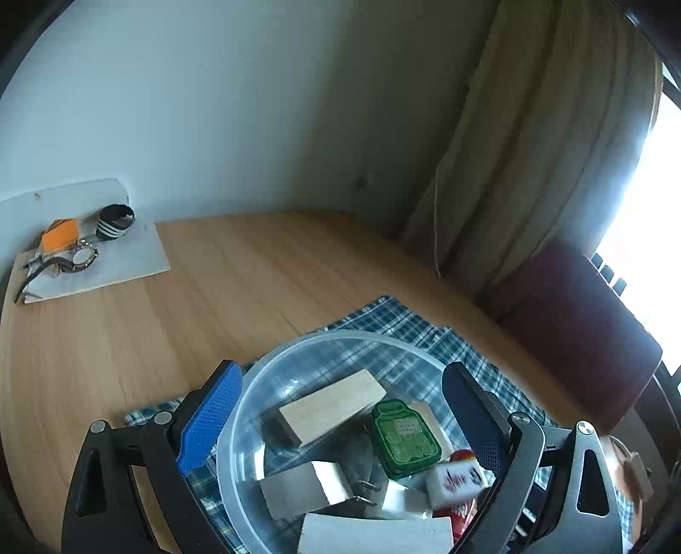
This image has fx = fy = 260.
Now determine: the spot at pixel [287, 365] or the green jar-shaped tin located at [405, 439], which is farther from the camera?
spot at pixel [287, 365]
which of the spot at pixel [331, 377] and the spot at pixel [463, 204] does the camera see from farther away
spot at pixel [463, 204]
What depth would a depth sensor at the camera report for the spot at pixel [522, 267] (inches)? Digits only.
20.2
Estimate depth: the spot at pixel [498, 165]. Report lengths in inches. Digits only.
21.0
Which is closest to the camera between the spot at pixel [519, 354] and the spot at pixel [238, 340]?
spot at pixel [238, 340]
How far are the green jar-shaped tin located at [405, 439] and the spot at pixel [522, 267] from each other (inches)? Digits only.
21.5
